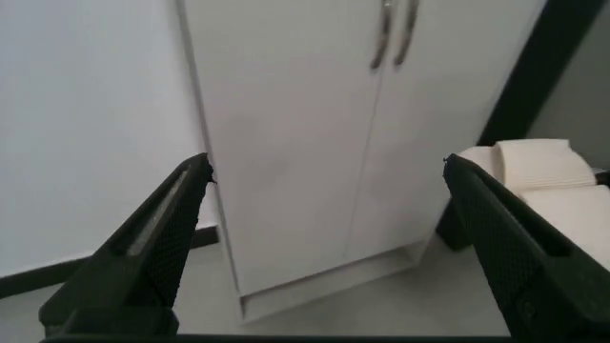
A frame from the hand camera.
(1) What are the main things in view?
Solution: white cabinet, metal handles, grey floor, white wall, cream item, black gripper fingers
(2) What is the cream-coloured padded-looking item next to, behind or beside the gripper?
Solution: the right gripper finger
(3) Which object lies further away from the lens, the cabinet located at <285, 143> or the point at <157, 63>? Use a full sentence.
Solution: Between the cabinet located at <285, 143> and the point at <157, 63>, the object deeper in the scene is the point at <157, 63>.
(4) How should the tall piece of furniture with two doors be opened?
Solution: Grip one of its handles and pull the door gently outward.
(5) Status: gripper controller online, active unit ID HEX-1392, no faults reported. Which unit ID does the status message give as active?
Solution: The active unit ID is HEX-1392.
